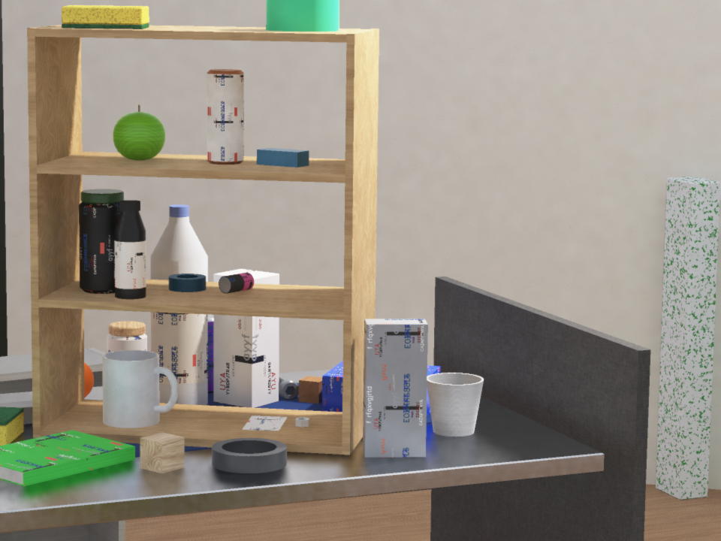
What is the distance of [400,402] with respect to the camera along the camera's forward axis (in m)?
2.731

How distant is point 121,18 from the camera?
2.745 meters

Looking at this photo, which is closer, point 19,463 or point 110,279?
point 19,463

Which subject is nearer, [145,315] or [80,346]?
[80,346]

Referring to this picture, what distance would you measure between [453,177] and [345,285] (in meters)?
3.367

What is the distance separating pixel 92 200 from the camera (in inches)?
110.96

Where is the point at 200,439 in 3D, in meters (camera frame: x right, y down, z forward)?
(-0.229, 0.241, 2.781)

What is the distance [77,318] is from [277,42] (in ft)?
10.668

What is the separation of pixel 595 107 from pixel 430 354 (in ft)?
3.067

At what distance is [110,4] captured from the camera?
6.240 metres

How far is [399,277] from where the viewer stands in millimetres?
6140

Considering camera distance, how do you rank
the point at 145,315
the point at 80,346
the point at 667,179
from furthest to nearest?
1. the point at 145,315
2. the point at 667,179
3. the point at 80,346

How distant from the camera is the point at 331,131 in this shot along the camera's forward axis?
6123 mm

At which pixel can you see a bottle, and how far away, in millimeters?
(180,330), 2991 millimeters

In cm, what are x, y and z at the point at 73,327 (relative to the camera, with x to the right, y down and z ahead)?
(-43.4, 8.7, 295.7)

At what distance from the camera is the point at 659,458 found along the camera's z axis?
5.955 meters

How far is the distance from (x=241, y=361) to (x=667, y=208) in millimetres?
3047

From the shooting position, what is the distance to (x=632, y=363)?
278.7 centimetres
